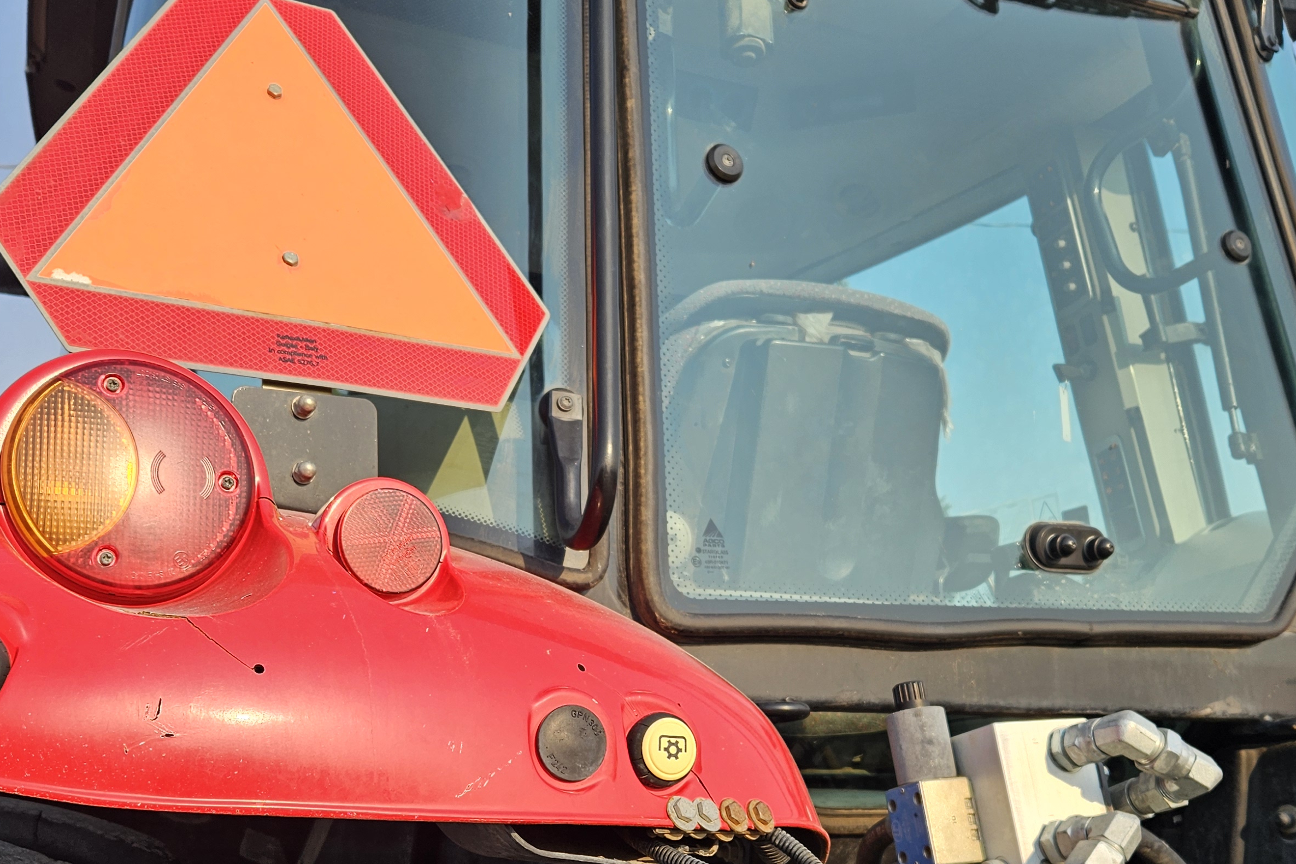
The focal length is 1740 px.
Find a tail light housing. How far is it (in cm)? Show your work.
Pixel: (127, 476)
Edges: (4, 443), (249, 513)
Apparent size = √((249 - 4)² + (513 - 443)²) = 255 px
True size ≈ 16.4 cm
Depth = focal length · true size / apparent size = 1740 · 16.4 / 255 = 111.9 cm
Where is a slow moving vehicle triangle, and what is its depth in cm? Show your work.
Pixel: (264, 216)
Edges: (54, 128), (544, 329)
Apparent size = √((544 - 54)² + (329 - 128)²) = 530 px
True size ≈ 42.7 cm
Depth = focal length · true size / apparent size = 1740 · 42.7 / 530 = 140.2 cm
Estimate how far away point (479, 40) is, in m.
1.589
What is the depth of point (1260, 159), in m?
1.909
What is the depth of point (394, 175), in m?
1.457
